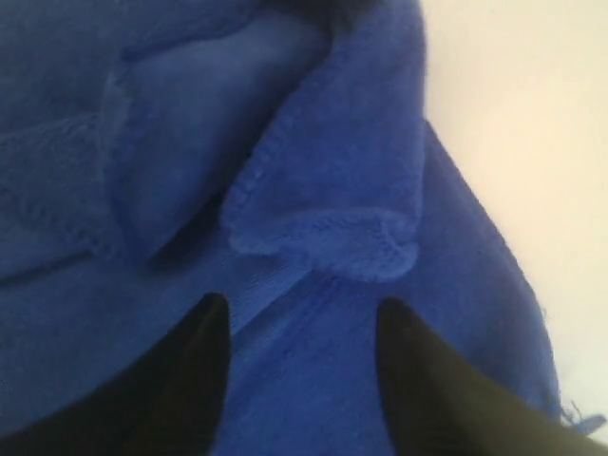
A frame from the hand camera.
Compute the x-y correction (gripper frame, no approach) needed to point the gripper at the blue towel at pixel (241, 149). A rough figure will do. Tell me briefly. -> Go 0.02 meters left and 0.03 meters up.
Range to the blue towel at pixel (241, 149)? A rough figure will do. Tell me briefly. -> It's 0.16 meters away.
